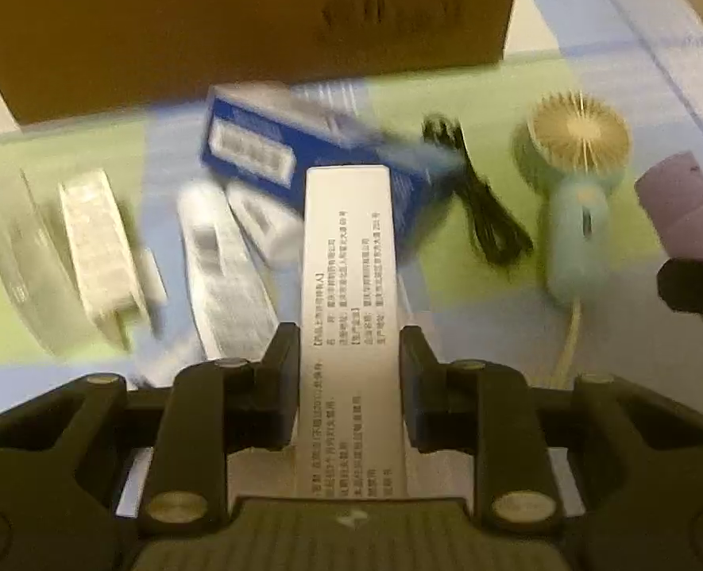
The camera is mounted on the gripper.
Can you tell if pixel column 661, row 561 is closer to the camera than pixel column 233, row 229? Yes or no? yes
Depth of pixel column 671, row 26 from the viewer? No need to be exact. Spell it out. four hundred six millimetres
What's the z-distance of pixel column 167, row 320 from the camera? No need to be exact. Spell it out. two hundred ninety-two millimetres
What's the distance from my viewpoint to pixel column 90, row 353? No need to be exact. Spell it out. two hundred eighty-two millimetres
How far is pixel column 671, row 26 away from pixel column 233, row 229? No need to be exact. Spell it out. three hundred ninety millimetres
If I'm looking through this camera, how far away is pixel column 347, row 292? No need to be exact. Spell it out. one hundred fifty-six millimetres
